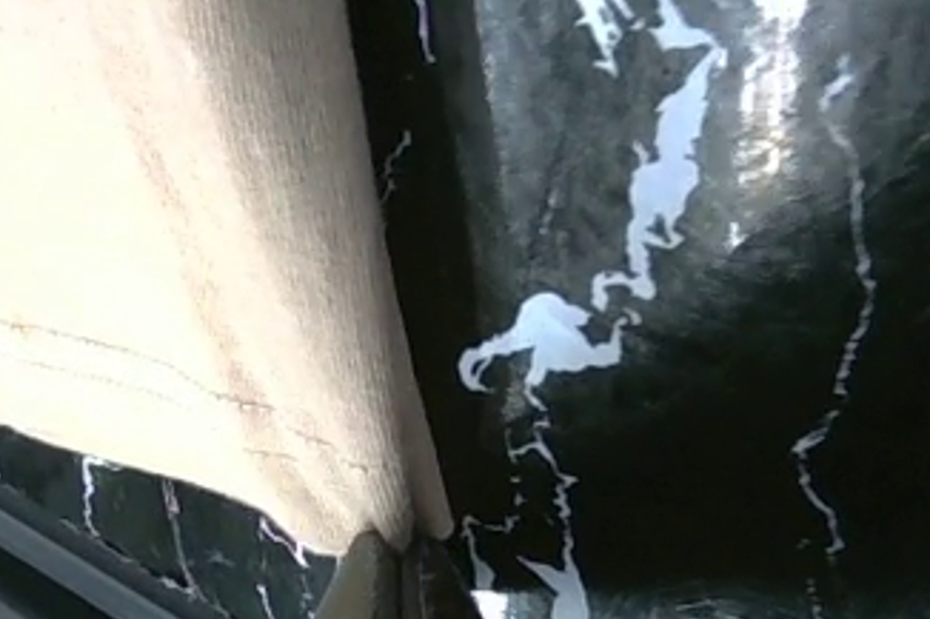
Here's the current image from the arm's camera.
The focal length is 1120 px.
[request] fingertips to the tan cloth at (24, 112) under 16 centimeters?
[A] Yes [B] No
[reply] A
